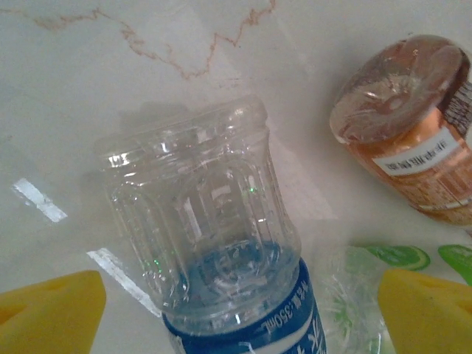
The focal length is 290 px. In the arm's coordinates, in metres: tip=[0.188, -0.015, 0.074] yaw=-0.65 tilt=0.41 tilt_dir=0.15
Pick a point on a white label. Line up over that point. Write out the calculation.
White label: at (414, 161)
Going straight down, the gripper lands at: (209, 231)
Error right in the picture ≈ 0.069 m
Error up in the picture ≈ 0.036 m
Picture right, in the arm's axes = (cos(yaw), sin(yaw)) = (cos(-0.65), sin(-0.65)) = (0.796, -0.605)
Picture up, in the arm's axes = (-sin(yaw), cos(yaw)) = (0.605, 0.796)
Move = error right × picture right + error up × picture up = 0.069 × (0.796, -0.605) + 0.036 × (0.605, 0.796) = (0.077, -0.013) m
Target = tip + move = (0.188, -0.015) + (0.077, -0.013) = (0.265, -0.028) m
Distance to move = √(0.077² + (-0.013)²) = 0.078 m
Lined up before the move (within 0.02 m)? 0.078 ≥ 0.02, so no
